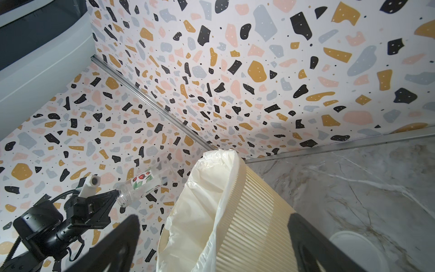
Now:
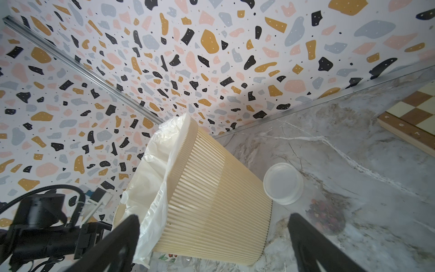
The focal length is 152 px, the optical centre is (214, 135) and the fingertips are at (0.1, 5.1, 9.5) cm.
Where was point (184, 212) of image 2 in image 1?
[231, 266]
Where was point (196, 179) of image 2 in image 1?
[244, 229]
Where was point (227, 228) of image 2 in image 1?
out of view
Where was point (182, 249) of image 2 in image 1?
out of view
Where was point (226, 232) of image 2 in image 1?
out of view
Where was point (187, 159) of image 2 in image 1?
[236, 207]
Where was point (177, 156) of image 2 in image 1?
[226, 205]
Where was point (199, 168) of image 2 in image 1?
[247, 216]
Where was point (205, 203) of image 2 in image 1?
[252, 257]
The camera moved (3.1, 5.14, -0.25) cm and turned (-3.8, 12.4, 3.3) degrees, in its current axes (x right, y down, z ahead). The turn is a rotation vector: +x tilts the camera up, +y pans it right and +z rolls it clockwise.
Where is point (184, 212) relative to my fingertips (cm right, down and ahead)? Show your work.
Same point in image 1: (231, 266)
Lens distortion: small, but non-square pixels can throw off triangulation
Depth ≈ 24.2 cm
Right of the camera ≈ -4.8 cm
Down from the camera ≈ 11.5 cm
Offset = (right, down, depth) - fingertips = (-4.8, 11.5, 24.2) - (0.1, 5.1, 9.5) = (-4.9, 6.4, 14.7) cm
Would closing now pinch that exact spot? no
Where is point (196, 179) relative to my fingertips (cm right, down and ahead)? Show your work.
Same point in image 1: (244, 229)
Lens distortion: small, but non-square pixels can throw off triangulation
Depth ≈ 25.9 cm
Right of the camera ≈ -3.1 cm
Down from the camera ≈ 7.1 cm
Offset = (right, down, depth) - fingertips = (-3.1, 7.1, 25.9) - (0.1, 5.1, 9.5) = (-3.2, 2.0, 16.4) cm
Would closing now pinch that exact spot? no
